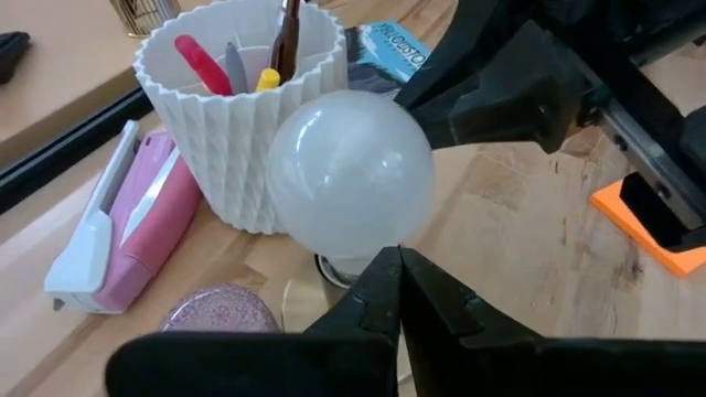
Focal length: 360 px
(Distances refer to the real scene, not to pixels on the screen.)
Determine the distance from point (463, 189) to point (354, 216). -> 195 millimetres
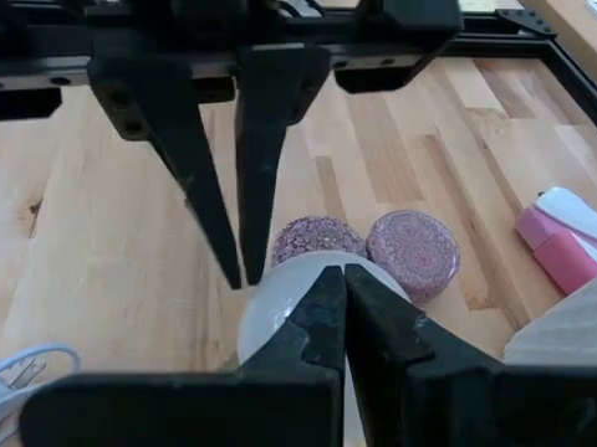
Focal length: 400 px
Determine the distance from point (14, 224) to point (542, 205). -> 387 millimetres
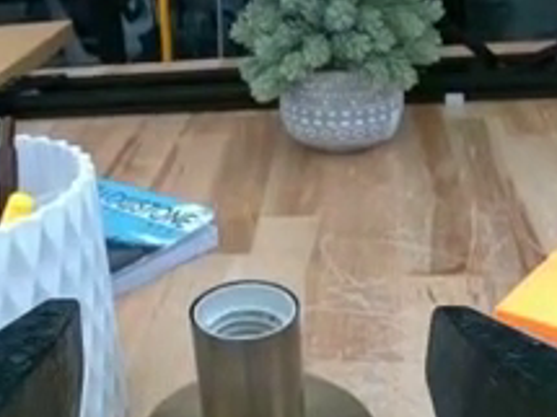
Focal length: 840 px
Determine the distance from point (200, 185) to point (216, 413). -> 314 millimetres
